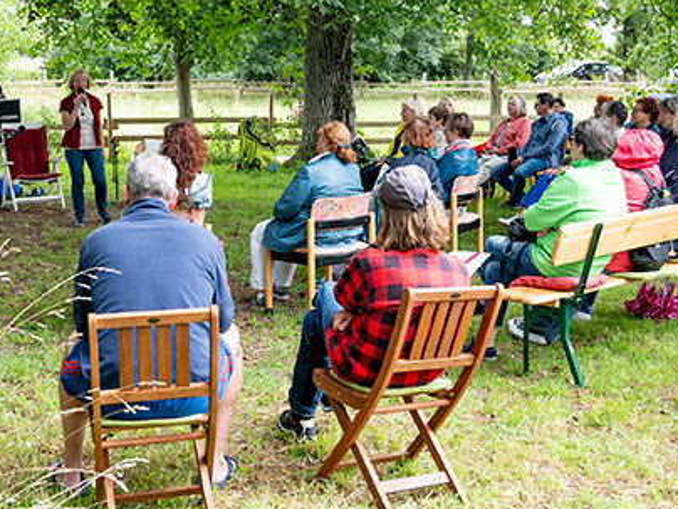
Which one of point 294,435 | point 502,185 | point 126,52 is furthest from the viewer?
point 126,52

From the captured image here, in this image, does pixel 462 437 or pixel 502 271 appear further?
pixel 502 271

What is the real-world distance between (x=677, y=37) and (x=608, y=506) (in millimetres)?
9590

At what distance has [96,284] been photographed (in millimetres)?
3324

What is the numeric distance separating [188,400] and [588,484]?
5.77 ft

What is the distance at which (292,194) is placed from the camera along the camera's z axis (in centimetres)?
627

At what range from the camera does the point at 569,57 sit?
18.8 metres

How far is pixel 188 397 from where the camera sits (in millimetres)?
3385

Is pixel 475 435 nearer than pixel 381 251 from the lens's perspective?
No

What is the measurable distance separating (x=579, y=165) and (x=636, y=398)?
53.9 inches

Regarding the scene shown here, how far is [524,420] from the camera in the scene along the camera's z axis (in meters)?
4.83

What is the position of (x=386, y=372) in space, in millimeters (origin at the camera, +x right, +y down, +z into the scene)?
(170, 429, 3593)

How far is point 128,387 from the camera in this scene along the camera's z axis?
10.7 ft

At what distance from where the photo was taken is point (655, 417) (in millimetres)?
4962

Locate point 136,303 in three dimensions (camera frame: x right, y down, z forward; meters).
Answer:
(-0.72, 0.17, 3.33)

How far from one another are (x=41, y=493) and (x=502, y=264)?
3.17 meters

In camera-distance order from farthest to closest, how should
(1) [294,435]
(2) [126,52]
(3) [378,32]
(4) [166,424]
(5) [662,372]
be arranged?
(2) [126,52], (3) [378,32], (5) [662,372], (1) [294,435], (4) [166,424]

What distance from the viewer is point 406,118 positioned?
9.73 m

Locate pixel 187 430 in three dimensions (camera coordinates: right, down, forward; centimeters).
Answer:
(-70, 81, 441)

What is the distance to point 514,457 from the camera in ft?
14.3

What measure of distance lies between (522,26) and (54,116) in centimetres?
991

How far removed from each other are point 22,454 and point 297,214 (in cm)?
278

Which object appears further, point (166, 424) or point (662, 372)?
point (662, 372)
